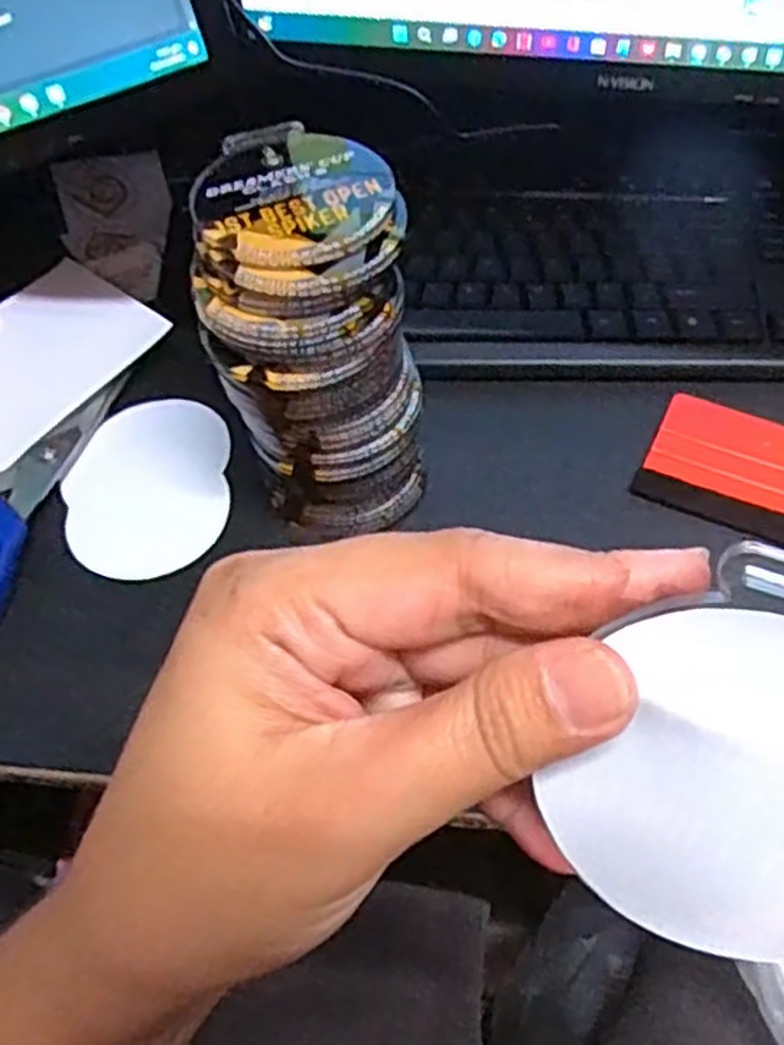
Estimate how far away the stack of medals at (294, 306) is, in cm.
36.6
